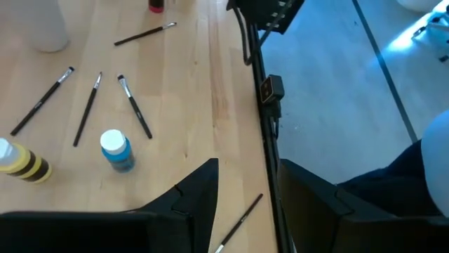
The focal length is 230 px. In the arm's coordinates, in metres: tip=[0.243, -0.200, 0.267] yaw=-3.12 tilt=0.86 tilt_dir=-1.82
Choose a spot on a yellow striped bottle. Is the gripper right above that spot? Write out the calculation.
Yellow striped bottle: pixel (24, 165)
Spot straight below the gripper: (181, 220)
Error right in the picture ≈ -0.194 m
Error up in the picture ≈ 0.048 m
Picture right, in the arm's axes = (cos(yaw), sin(yaw)) = (cos(-3.12), sin(-3.12)) = (-1.000, -0.022)
Picture up, in the arm's axes = (-sin(yaw), cos(yaw)) = (0.022, -1.000)
Move = error right * picture right + error up * picture up = -0.194 * (-1.000, -0.022) + 0.048 * (0.022, -1.000) = (0.195, -0.044) m
Goal = tip + move = (0.243, -0.200) + (0.195, -0.044) = (0.438, -0.244) m
Length of the move = sqrt(0.195^2 + (-0.044)^2) = 0.200 m
Lined up (within 0.02 m)? 0.200 >= 0.02, so no
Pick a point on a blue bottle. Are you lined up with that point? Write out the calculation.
Blue bottle: pixel (114, 141)
Spot straight below the gripper: (181, 220)
Error right in the picture ≈ -0.096 m
Error up in the picture ≈ 0.075 m
Picture right, in the arm's axes = (cos(yaw), sin(yaw)) = (cos(-3.12), sin(-3.12)) = (-1.000, -0.022)
Picture up, in the arm's axes = (-sin(yaw), cos(yaw)) = (0.022, -1.000)
Move = error right * picture right + error up * picture up = -0.096 * (-1.000, -0.022) + 0.075 * (0.022, -1.000) = (0.098, -0.073) m
Goal = tip + move = (0.243, -0.200) + (0.098, -0.073) = (0.341, -0.273) m
Length of the move = sqrt(0.098^2 + (-0.073)^2) = 0.122 m
Lined up (within 0.02 m)? 0.122 >= 0.02, so no
